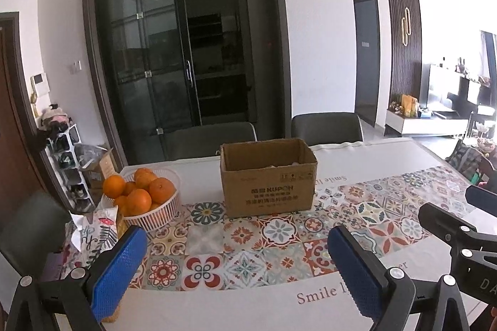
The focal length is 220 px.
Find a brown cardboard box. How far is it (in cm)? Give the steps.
Pixel: (268, 178)
Opposite edges: (221, 181), (316, 173)
Span in pixels = √((316 − 221)² + (181 − 173)²) = 95 px
Physical span ≈ 23.0 cm
Distance from the camera = focal length × physical span / span in pixels = 220 × 23.0 / 95 = 53.3 cm
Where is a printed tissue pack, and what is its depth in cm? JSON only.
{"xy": [95, 236], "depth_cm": 33.5}
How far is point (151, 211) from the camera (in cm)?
50.7
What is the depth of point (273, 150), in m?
0.630
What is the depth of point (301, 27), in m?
1.328
